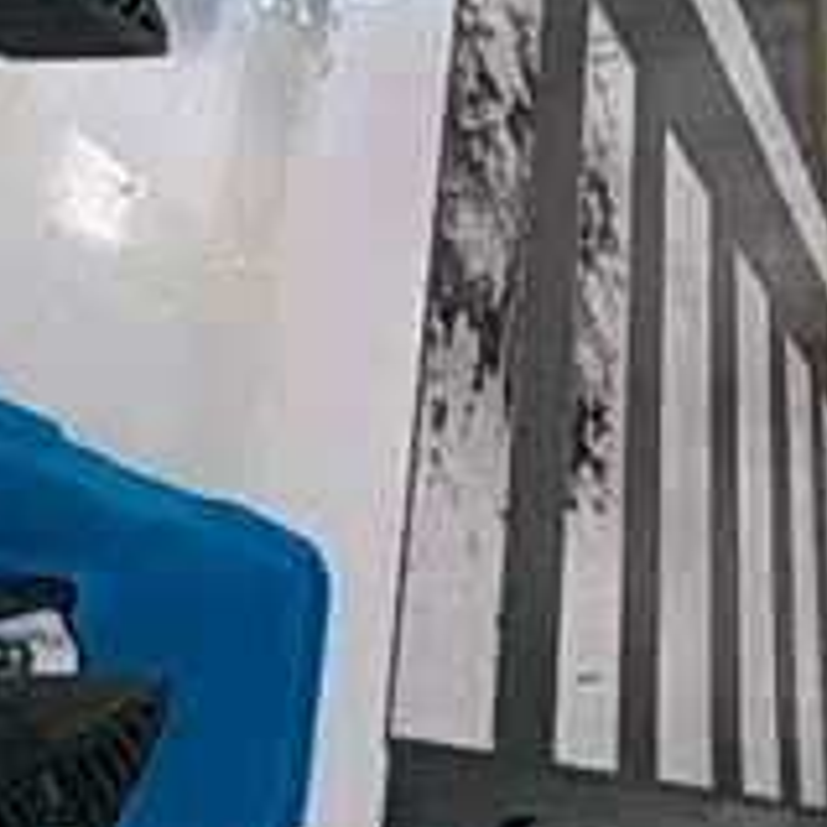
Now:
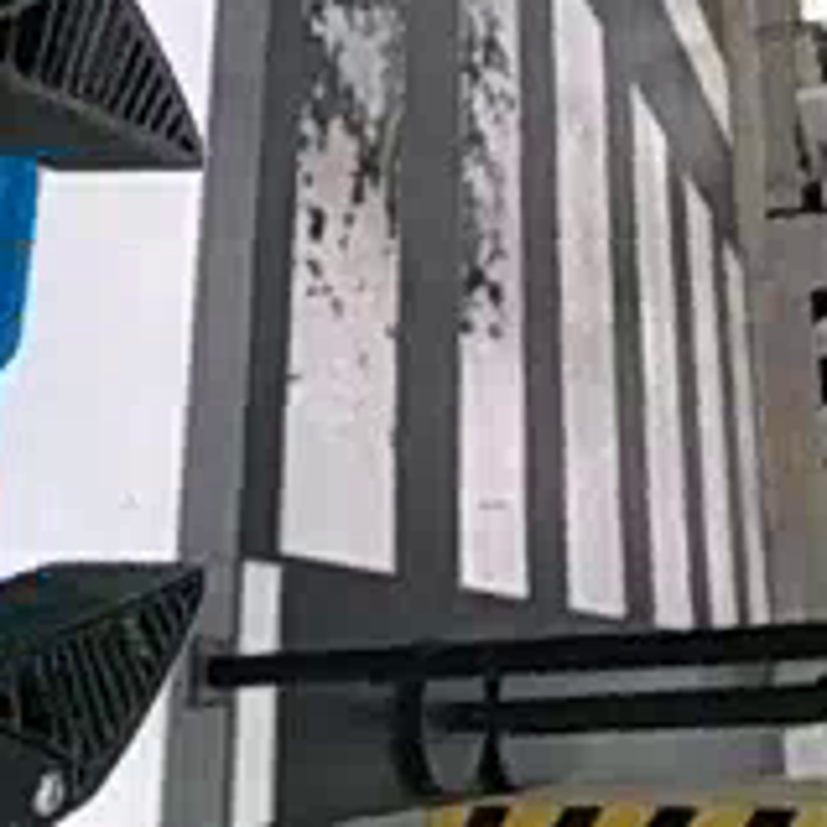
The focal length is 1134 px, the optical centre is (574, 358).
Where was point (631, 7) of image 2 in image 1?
[738, 173]
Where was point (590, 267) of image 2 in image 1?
[690, 435]
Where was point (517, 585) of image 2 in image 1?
[608, 759]
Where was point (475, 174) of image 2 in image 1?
[587, 355]
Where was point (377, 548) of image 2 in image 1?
[477, 728]
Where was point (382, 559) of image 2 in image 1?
[482, 738]
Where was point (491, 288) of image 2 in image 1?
[595, 464]
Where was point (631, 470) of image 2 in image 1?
[724, 636]
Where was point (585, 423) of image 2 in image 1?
[680, 591]
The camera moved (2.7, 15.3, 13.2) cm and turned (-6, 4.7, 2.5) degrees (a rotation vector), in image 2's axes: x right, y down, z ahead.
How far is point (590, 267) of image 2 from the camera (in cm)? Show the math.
Same point in image 1: (690, 435)
Lens distortion: small
Corrected for the turn = (690, 435) rotated by (6, -4.7, -2.5) degrees = (597, 313)
Parallax in y = 313 - 267 = 46 px
Pixels from centre = 313 - 358 = -45 px
Depth = (focal length × move down - pixels from centre × move ahead) / parallax = (1134 × 15.3 - (-45) × 13.2) / 46 = (17350.2 - (-594)) / 46 = 17944.2 / 46 = 390.1 cm
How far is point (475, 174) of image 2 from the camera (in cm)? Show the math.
Same point in image 1: (587, 355)
Lens distortion: small
Corrected for the turn = (587, 355) rotated by (6, -4.7, -2.5) degrees = (491, 237)
Parallax in y = 237 - 174 = 63 px
Pixels from centre = 237 - 358 = -121 px
Depth = (focal length × move down - pixels from centre × move ahead) / parallax = (1134 × 15.3 - (-121) × 13.2) / 63 = (17350.2 - (-1597.2)) / 63 = 18947.4 / 63 = 300.8 cm
